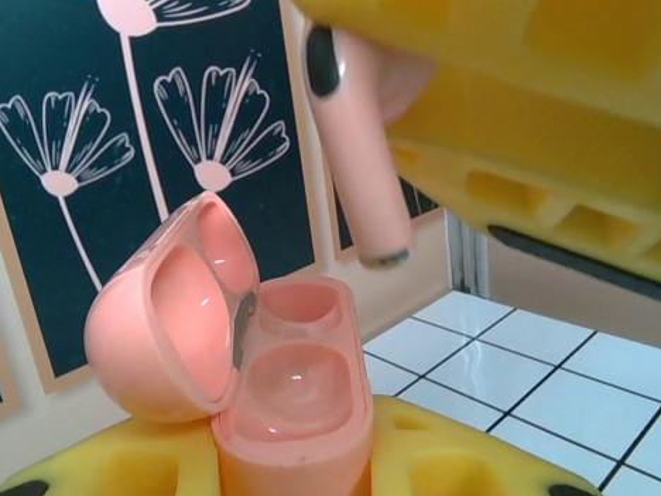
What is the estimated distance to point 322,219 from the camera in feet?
2.173

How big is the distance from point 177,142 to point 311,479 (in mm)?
489

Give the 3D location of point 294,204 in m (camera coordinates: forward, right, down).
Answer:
(0.629, -0.041, -0.050)

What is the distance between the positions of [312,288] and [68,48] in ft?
1.383

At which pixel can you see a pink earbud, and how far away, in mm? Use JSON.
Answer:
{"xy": [355, 151], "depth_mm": 54}

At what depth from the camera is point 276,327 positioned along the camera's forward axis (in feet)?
0.311

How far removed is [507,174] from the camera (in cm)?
6.8

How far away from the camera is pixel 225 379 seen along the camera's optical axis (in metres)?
0.078

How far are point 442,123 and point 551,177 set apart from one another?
14 millimetres

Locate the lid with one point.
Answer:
(170, 317)

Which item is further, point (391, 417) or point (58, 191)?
point (58, 191)

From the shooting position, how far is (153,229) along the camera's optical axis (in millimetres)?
515

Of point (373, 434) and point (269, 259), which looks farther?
point (269, 259)

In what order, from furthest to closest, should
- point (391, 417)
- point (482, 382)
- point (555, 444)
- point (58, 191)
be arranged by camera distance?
1. point (482, 382)
2. point (555, 444)
3. point (58, 191)
4. point (391, 417)

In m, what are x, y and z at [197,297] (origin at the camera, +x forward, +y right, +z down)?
(0.085, -0.021, 0.008)

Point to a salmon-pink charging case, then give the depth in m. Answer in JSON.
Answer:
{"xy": [297, 420], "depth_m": 0.076}

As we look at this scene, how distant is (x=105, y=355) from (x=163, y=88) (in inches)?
18.73

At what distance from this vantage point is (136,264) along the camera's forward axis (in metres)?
0.072

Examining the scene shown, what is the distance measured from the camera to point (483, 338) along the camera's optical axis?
0.682m

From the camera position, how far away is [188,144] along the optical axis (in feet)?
1.723
